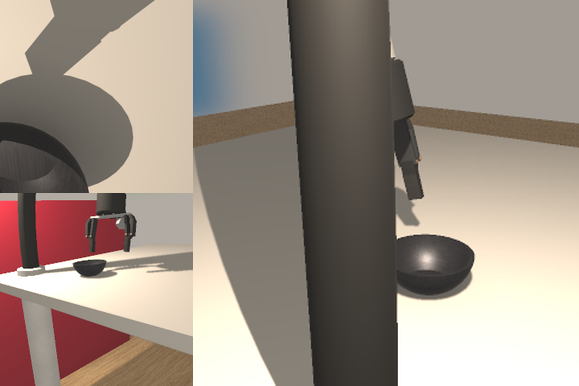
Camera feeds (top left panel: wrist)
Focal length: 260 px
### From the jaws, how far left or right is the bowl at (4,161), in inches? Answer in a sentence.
The lateral shift required before the jaws line up with the bowl at (4,161) is 2.0 in left.

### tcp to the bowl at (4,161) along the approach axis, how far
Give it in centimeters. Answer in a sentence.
In the gripper's forward direction, the gap from the tips to the bowl at (4,161) measures 6.6 cm.

